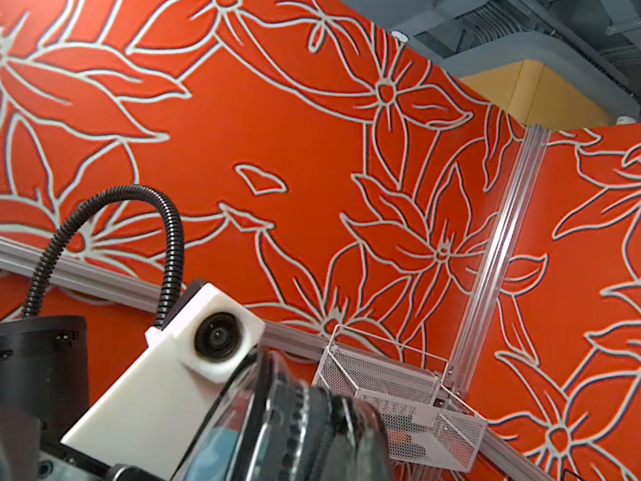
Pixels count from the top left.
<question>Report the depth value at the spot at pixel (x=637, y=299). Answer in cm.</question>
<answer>Around 63.3 cm.</answer>
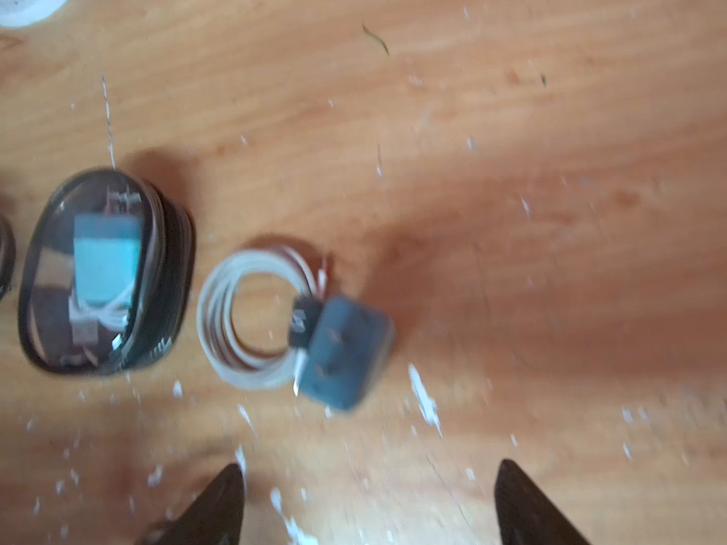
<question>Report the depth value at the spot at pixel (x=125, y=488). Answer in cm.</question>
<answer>Around 20.0 cm.</answer>
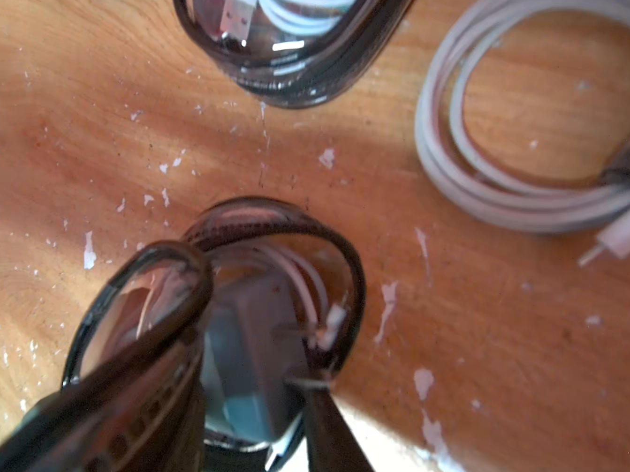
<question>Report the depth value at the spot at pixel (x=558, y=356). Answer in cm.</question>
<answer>Around 11.0 cm.</answer>
